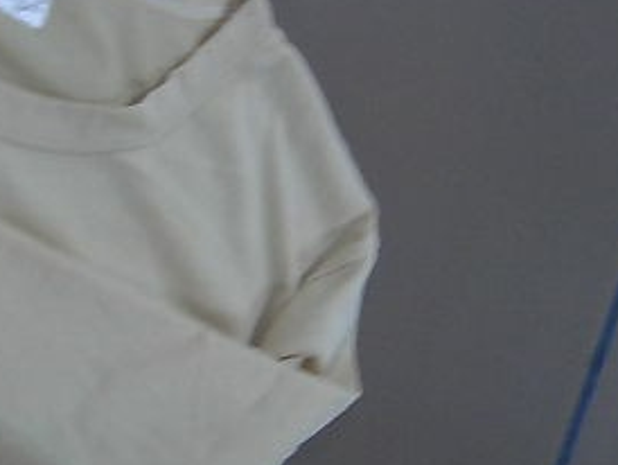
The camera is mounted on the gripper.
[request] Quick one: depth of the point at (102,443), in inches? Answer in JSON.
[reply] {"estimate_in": 15.4}
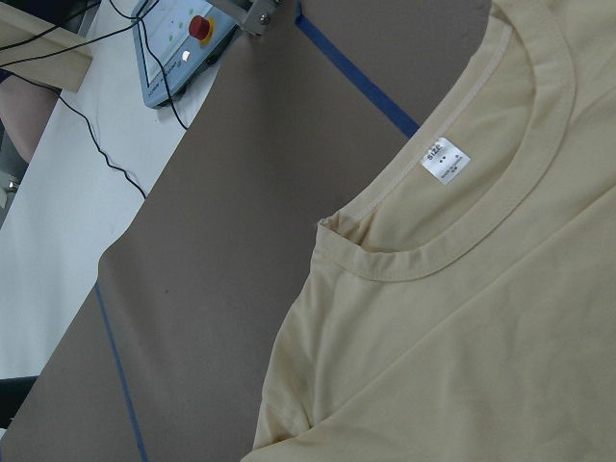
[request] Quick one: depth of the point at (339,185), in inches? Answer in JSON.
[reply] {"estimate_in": 12.7}
